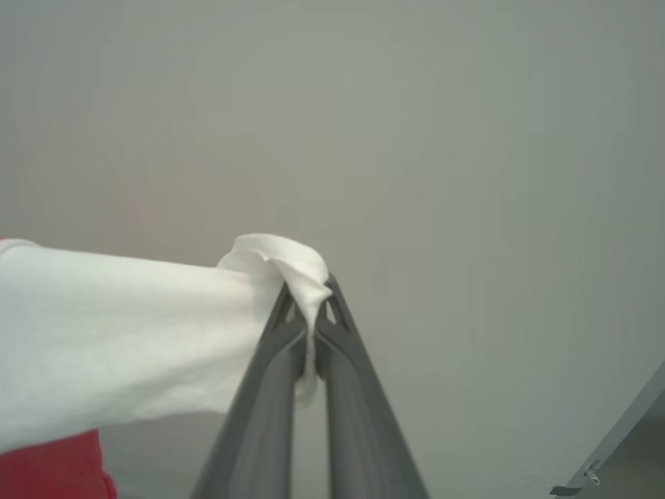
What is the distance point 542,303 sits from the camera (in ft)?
1.143

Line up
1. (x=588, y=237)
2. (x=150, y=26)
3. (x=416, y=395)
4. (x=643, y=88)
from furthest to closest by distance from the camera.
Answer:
(x=416, y=395) > (x=588, y=237) > (x=643, y=88) > (x=150, y=26)

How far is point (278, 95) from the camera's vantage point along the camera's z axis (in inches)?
10.94

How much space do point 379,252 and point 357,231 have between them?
29 mm

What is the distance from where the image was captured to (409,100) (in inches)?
11.13

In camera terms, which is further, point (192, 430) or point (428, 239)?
point (192, 430)

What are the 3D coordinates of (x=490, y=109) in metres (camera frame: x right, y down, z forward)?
(0.128, -0.114, 0.287)

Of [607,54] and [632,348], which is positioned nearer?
[607,54]

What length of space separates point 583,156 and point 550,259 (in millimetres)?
93

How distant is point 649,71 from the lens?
27.6 cm

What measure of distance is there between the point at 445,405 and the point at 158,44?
0.456 m

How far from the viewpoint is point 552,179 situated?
30.9cm

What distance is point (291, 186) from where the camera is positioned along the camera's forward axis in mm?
300

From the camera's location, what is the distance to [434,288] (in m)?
0.340

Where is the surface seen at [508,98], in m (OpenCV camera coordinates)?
(0.141, -0.121, 0.285)

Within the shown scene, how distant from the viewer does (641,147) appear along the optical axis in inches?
11.93

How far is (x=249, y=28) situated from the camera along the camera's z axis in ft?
0.843

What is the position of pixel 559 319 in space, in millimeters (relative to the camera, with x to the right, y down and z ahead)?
(223, 70, 356)

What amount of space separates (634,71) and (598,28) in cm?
4.6

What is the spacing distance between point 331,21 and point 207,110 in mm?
121

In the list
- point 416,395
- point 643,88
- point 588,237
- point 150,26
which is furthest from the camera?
point 416,395

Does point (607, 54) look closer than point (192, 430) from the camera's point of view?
Yes

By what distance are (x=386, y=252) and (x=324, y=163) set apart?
3.94 inches
